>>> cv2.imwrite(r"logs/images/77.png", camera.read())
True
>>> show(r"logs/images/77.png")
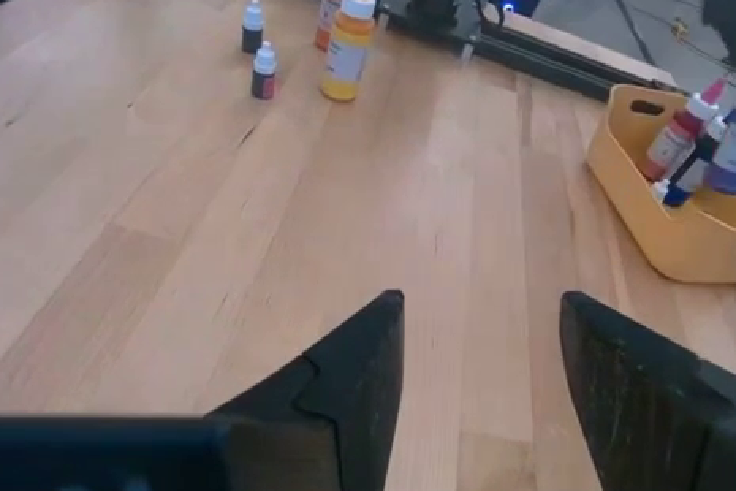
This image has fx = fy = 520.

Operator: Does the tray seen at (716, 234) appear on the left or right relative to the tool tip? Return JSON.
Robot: {"value": "right"}
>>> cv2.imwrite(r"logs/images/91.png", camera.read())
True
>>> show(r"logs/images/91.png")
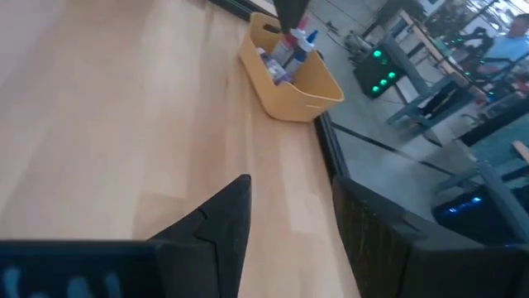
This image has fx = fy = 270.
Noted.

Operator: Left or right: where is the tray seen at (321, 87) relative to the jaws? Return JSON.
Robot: {"value": "right"}
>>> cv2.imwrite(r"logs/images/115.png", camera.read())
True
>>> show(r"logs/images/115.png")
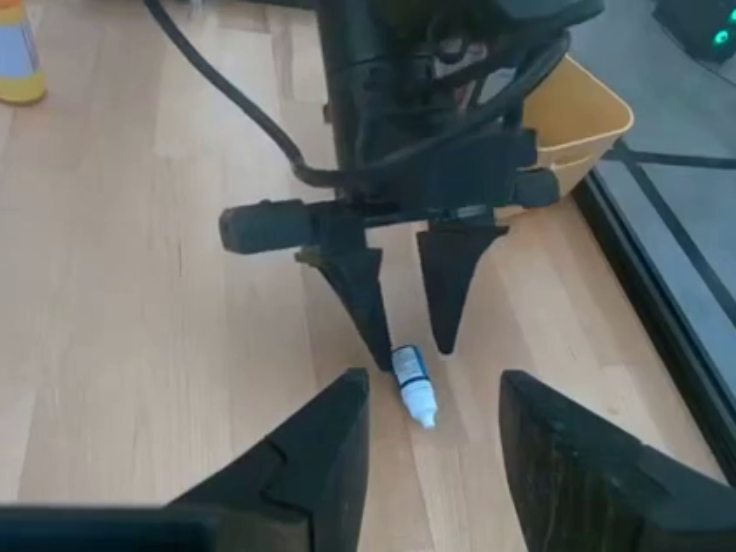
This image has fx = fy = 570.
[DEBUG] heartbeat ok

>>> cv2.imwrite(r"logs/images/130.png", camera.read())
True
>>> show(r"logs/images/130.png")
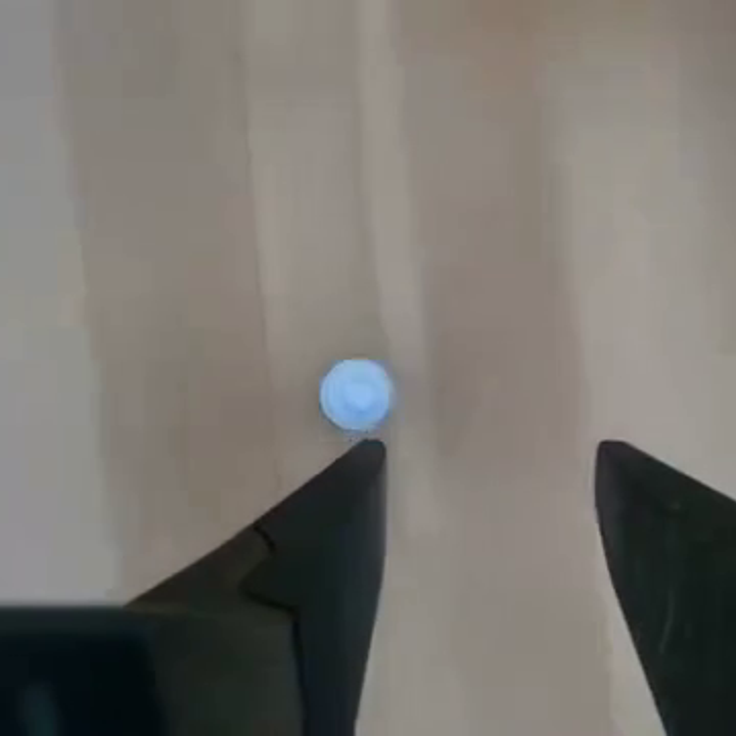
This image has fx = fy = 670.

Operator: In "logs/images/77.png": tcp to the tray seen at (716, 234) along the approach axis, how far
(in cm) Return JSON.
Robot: {"value_cm": 27.1}
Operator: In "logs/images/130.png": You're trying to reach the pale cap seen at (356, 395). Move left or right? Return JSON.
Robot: {"value": "left"}
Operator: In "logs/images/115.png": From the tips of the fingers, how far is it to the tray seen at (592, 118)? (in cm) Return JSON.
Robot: {"value_cm": 41.6}
